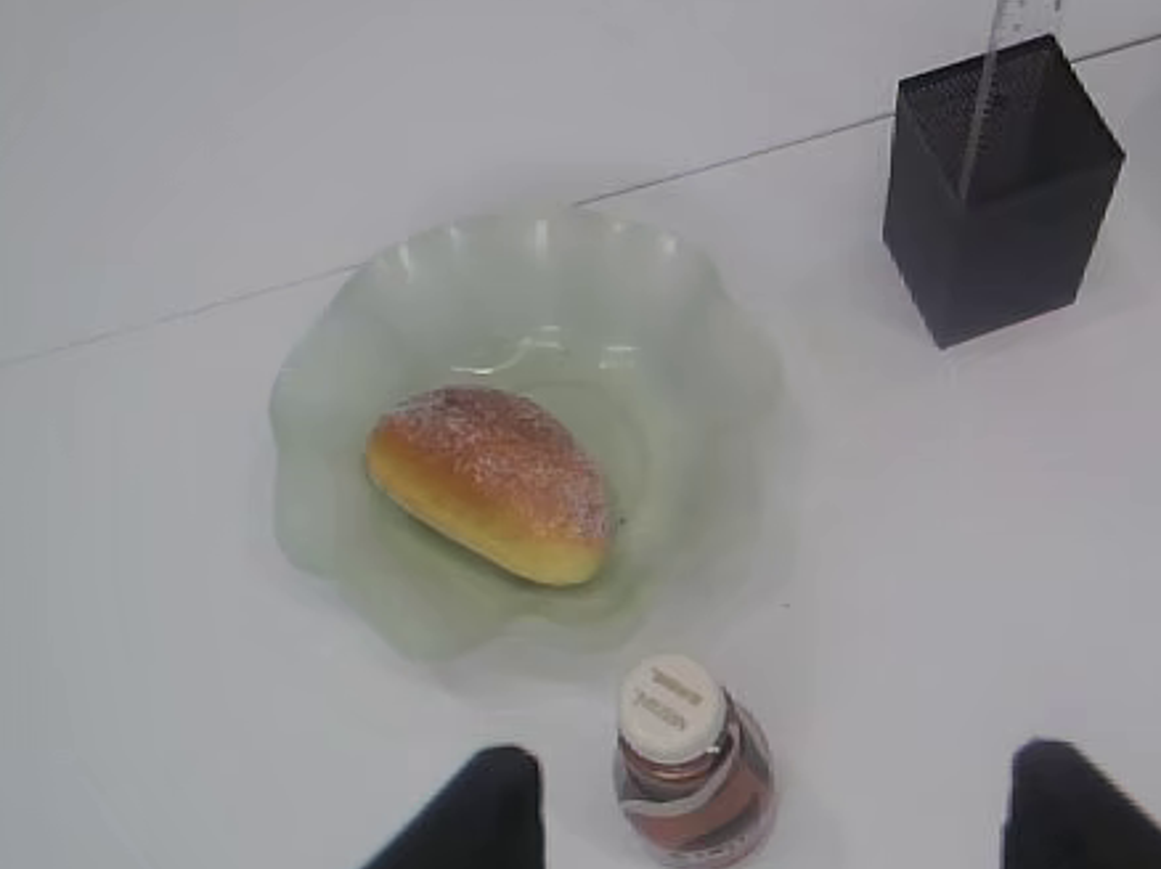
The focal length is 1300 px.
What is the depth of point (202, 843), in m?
0.539
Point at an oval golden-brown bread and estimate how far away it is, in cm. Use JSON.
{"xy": [486, 478], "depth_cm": 53.2}
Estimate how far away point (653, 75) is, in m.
0.699
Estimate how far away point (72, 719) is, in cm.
56.4
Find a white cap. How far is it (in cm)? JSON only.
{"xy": [674, 703], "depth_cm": 38.3}
